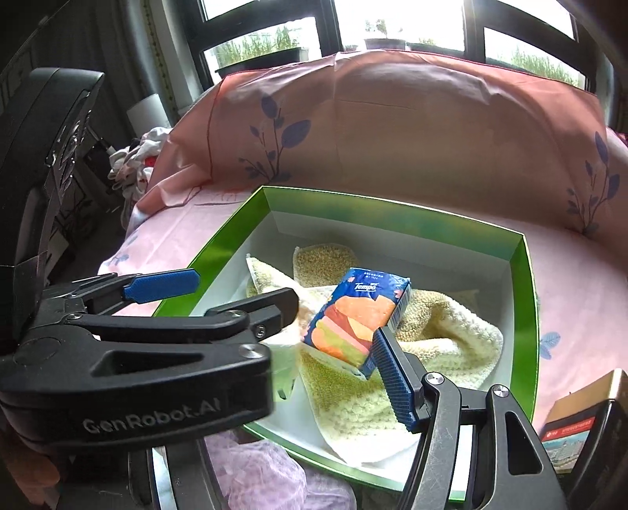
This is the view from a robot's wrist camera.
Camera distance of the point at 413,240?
214 millimeters.
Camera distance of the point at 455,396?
64 millimeters.
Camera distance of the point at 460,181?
297 millimeters.
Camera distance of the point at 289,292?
115 millimeters.
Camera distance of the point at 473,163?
273 millimeters.
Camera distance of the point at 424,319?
163 millimeters.
